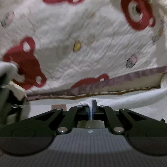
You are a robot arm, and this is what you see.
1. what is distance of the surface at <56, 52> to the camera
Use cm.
Roughly 35.7 cm
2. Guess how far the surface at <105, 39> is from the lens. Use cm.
Roughly 36.2 cm
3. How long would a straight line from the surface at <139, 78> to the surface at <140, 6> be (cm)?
Roughly 41.7 cm
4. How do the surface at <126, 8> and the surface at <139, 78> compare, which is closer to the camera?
The surface at <126, 8>
